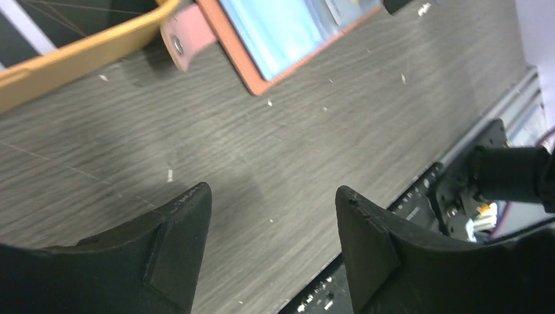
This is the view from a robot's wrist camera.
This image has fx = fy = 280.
[request] distance camera the spot at x=38, y=177
Report lengths in cm. Format: JSON
[reply] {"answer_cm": 12.2}
[request] What's the depth to the spot at x=126, y=73 (cm)? Format: JSON
[reply] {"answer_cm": 14.2}
[request] How distant is the spot at x=137, y=162 from the spot at x=38, y=177 (cm)? Format: JSON
[reply] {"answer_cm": 4.0}
[request] Work out how far the spot at x=499, y=106 is from the camera's viewpoint. Report lengths in cm. Format: JSON
[reply] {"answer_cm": 40.4}
[request] what depth is the spot at x=80, y=158 at
Report lengths in cm. Format: JSON
[reply] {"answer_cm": 13.0}
[request] In terms of distance to the camera, which is greater: the spot at x=137, y=162 or the spot at x=351, y=232? Format: JSON
[reply] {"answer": "spot at x=137, y=162"}
